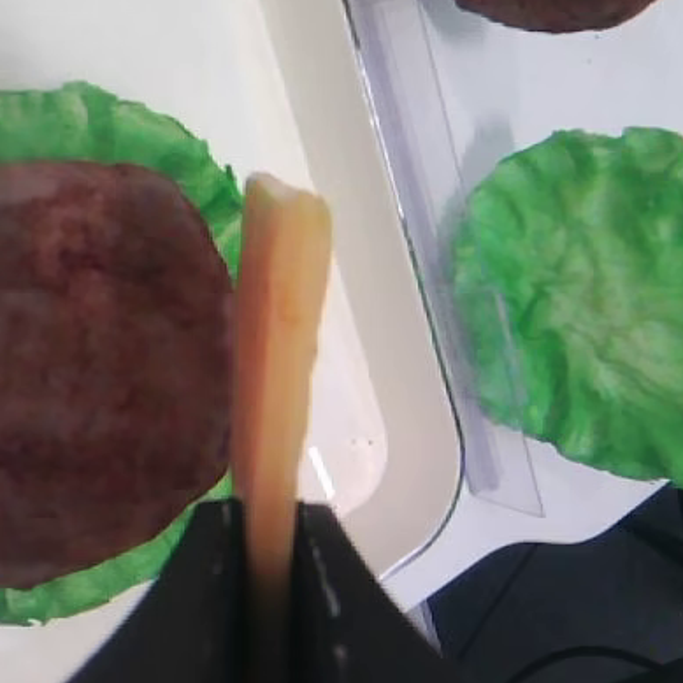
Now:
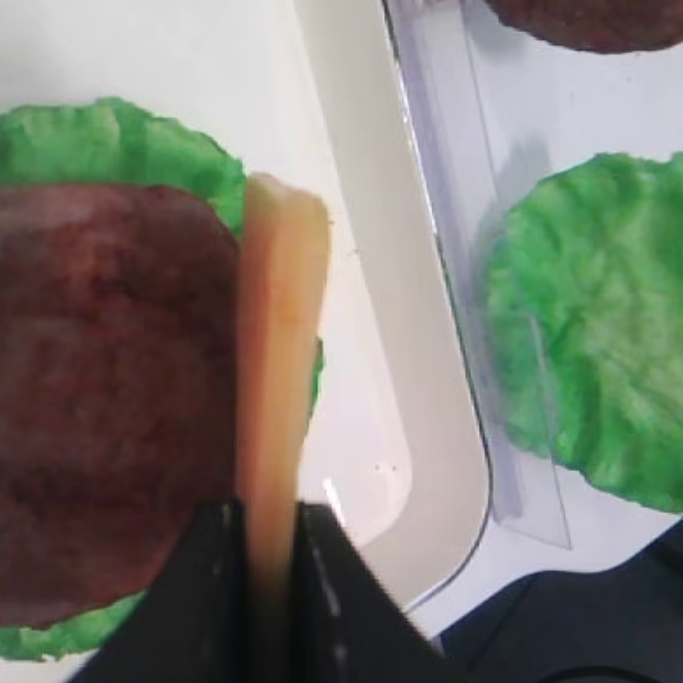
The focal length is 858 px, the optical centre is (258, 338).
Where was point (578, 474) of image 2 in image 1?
[550, 446]
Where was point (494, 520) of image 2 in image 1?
[469, 492]
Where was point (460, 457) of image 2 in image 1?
[432, 429]
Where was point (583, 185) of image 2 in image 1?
[542, 162]
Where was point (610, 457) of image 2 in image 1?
[579, 427]
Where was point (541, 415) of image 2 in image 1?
[511, 388]
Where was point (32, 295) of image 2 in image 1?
[4, 269]
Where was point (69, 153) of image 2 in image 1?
[39, 136]
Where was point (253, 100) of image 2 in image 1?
[220, 86]
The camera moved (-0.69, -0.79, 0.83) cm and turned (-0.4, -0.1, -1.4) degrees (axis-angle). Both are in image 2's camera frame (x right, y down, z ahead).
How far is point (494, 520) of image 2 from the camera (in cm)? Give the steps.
Same point in image 1: (469, 492)
Lens distortion: small
With the camera's turn undone = (469, 492) rotated by (0.4, 0.1, 1.4) degrees = (467, 491)
Shift in y = 491 - 520 = -29 px
Pixels from centre = 491 - 338 = 153 px
Depth = (focal length · move down - pixels from centre · move ahead) / shift = (858 · (-0.79) - 153 · 0.83) / (-29) = (-677.82 - 126.99) / (-29) = -804.81 / (-29) = 27.8 cm
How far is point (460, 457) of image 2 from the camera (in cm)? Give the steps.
Same point in image 1: (432, 429)
Lens distortion: small
With the camera's turn undone = (432, 429) rotated by (0.4, 0.1, 1.4) degrees = (431, 427)
Shift in y = 427 - 457 = -30 px
Pixels from centre = 427 - 338 = 89 px
Depth = (focal length · move down - pixels from centre · move ahead) / shift = (858 · (-0.79) - 89 · 0.83) / (-30) = (-677.82 - 73.87) / (-30) = -751.69 / (-30) = 25.1 cm
